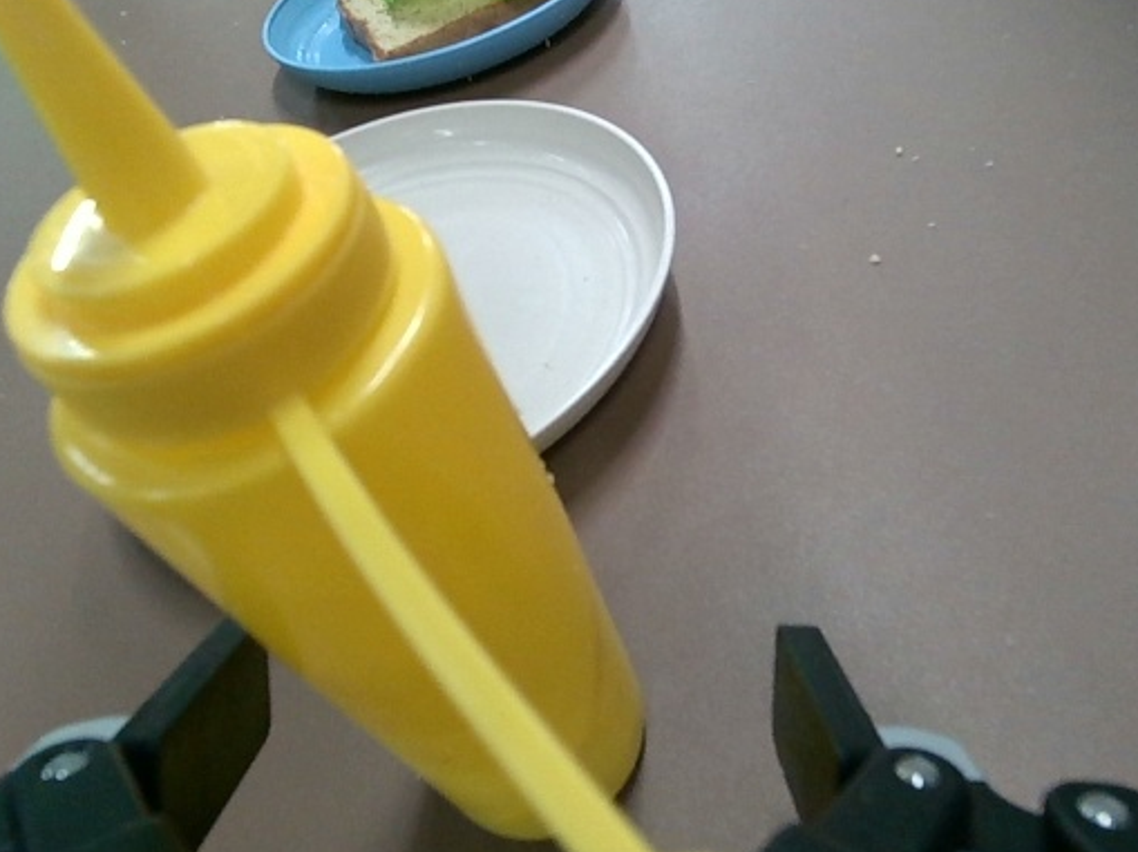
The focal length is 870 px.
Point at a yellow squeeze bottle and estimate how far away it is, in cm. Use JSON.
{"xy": [220, 280], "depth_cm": 7.7}
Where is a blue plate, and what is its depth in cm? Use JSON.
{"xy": [309, 43], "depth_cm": 48.0}
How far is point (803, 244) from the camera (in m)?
0.286
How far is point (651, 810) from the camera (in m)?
0.176
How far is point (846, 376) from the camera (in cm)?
24.4
